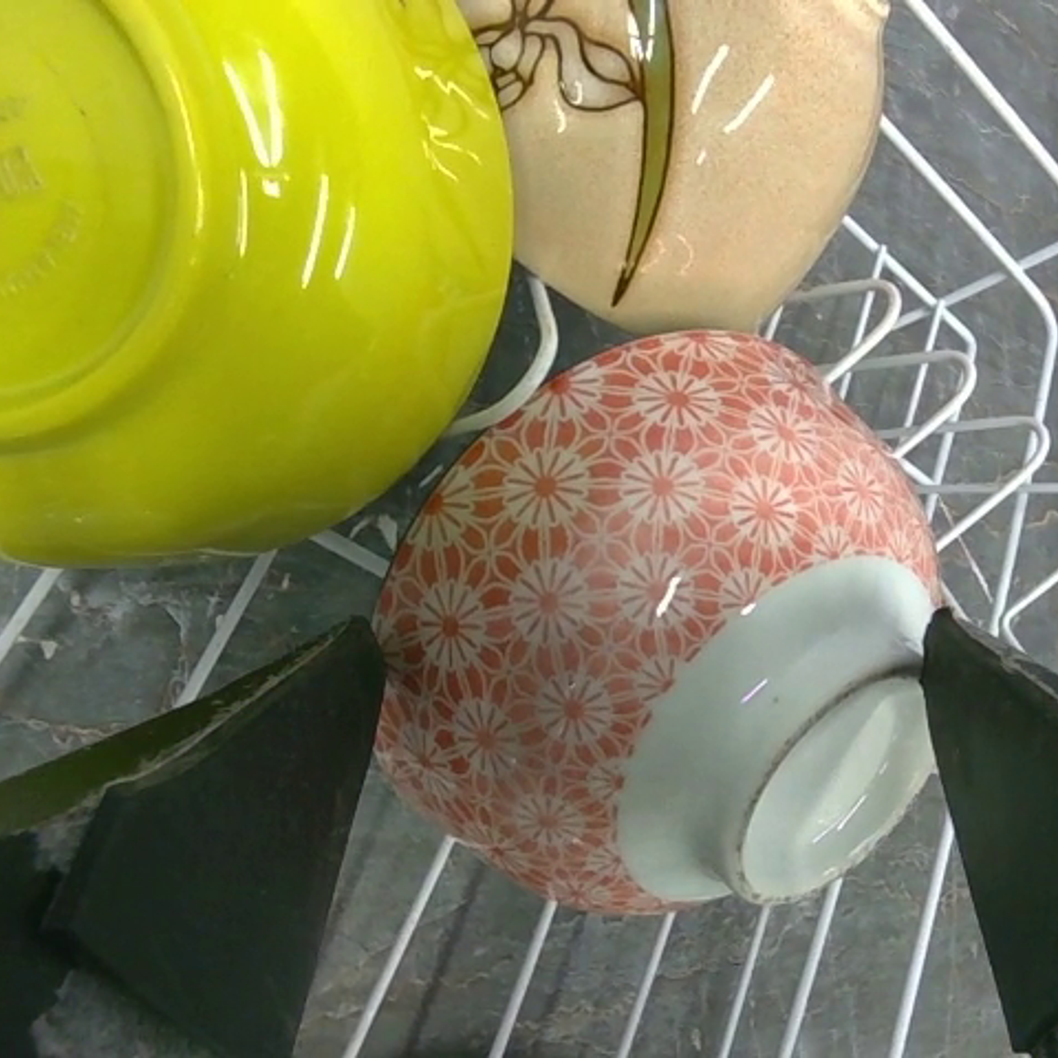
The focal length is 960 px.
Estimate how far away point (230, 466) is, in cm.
11.6
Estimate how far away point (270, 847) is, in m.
0.107
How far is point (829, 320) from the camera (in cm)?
32.1
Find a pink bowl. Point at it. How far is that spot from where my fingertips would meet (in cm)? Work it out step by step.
Where the fingertips would meet: at (648, 639), depth ≈ 15.0 cm
Pink bowl: at (679, 497), depth ≈ 14.0 cm
Forward = object depth - fingertip depth = 14.0 - 15.0 = -1.0 cm
Right of the fingertips ≈ 0.5 cm
Down from the fingertips ≈ -2.2 cm
Distance = √(forward² + right² + down²) = √((-1.0)² + 0.5² + (-2.2)²) = 2.5 cm
